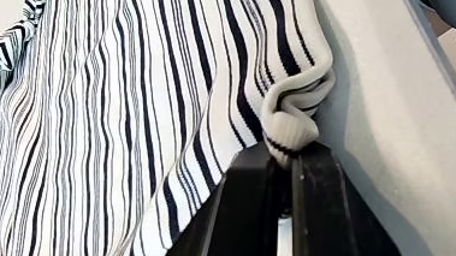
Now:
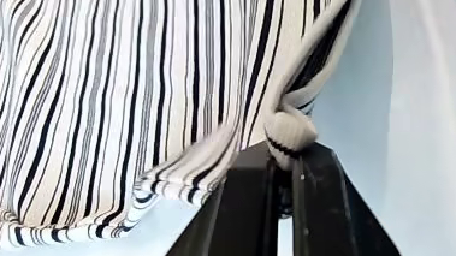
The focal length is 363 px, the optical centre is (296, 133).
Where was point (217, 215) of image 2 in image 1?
on the gripper
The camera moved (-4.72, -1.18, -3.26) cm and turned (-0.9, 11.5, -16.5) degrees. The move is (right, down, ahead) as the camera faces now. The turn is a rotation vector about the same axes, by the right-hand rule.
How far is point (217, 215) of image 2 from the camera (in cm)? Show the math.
In image 1: it moves with the camera, so can't triangulate
Estimated depth: about 6.6 cm
